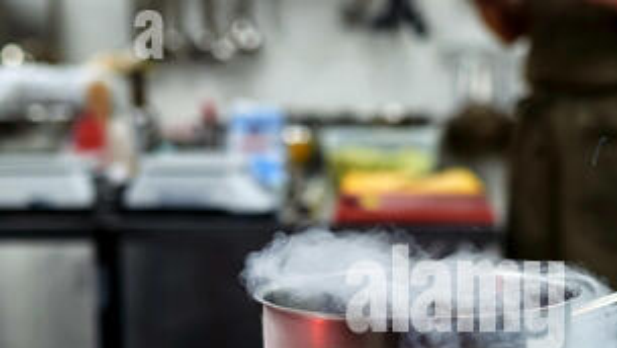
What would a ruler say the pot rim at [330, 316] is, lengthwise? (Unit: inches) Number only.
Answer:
8.3
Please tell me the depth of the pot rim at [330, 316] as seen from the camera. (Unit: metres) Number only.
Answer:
0.974
